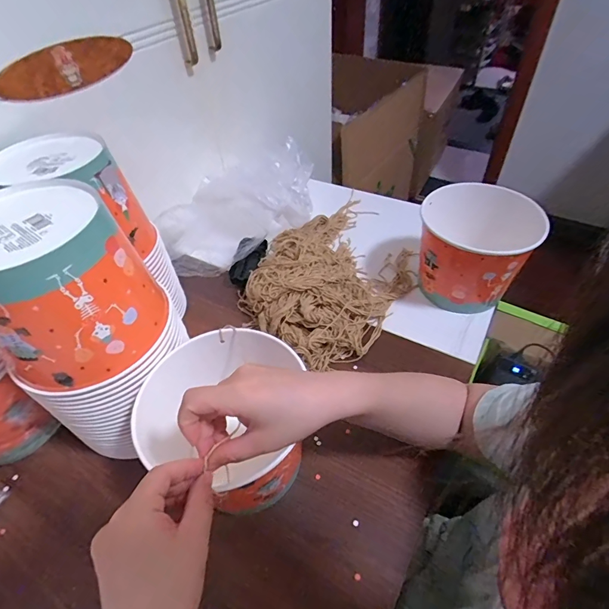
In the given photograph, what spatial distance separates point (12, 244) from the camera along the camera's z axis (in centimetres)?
30.0

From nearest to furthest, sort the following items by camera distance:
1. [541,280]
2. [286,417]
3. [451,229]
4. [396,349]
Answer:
[286,417] < [396,349] < [451,229] < [541,280]

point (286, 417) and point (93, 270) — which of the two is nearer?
point (286, 417)

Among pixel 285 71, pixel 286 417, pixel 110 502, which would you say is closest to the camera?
pixel 286 417

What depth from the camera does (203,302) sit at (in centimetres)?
63.3

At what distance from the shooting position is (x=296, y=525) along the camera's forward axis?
1.294 feet

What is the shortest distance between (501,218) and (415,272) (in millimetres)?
158

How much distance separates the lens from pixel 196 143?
756 mm

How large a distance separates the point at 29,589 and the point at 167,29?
2.488ft

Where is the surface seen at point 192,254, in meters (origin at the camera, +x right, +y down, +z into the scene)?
(-0.216, -0.097, 0.728)

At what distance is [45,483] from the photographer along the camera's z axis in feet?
1.455

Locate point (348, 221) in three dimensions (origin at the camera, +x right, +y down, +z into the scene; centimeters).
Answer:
(9.0, -17.0, 77.4)

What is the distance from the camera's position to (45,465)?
0.458 metres

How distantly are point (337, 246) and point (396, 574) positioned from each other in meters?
0.523

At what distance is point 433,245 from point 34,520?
1.948 ft

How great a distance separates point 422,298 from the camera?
2.050 feet

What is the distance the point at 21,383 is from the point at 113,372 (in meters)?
0.089

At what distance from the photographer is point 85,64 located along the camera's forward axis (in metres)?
0.492

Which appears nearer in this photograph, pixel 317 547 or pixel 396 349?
pixel 317 547

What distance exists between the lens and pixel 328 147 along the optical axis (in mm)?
1196

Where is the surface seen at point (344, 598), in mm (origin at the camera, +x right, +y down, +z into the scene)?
(37, 275, 352)

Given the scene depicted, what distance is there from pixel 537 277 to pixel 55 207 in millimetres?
944

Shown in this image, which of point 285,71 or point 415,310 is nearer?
point 415,310
